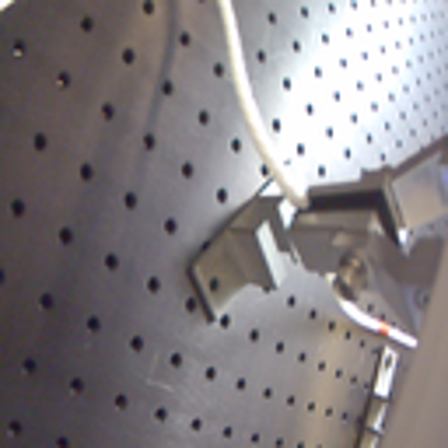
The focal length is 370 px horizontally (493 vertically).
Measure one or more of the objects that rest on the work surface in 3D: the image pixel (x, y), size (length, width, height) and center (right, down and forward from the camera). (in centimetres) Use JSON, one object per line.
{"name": "metal bracket", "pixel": [253, 250], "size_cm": [6.7, 3.7, 2.9], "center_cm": [1.8, 1.3, 20.7]}

